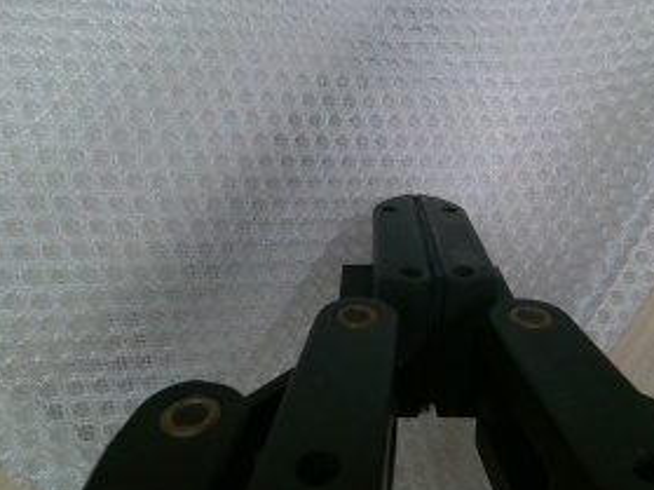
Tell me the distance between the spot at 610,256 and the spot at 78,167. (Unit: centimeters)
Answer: Best guess: 12.5 cm.
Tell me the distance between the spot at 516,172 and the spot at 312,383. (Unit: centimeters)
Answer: Best guess: 8.0 cm.
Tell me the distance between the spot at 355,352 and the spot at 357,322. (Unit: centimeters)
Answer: Best guess: 0.8 cm.
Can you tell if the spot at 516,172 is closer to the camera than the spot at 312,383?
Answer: No
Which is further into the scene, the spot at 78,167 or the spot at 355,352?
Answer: The spot at 78,167 is the more distant one.
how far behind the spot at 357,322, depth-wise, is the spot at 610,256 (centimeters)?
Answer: 3.4 cm farther.
